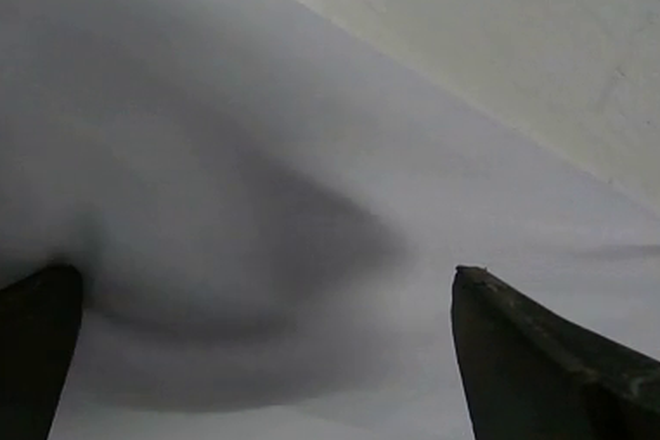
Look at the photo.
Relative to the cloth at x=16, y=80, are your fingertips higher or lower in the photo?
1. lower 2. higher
1
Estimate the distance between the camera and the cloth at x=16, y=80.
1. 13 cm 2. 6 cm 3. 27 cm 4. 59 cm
1
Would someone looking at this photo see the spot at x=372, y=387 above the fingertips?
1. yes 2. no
2
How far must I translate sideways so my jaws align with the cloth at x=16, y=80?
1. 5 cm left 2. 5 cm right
1
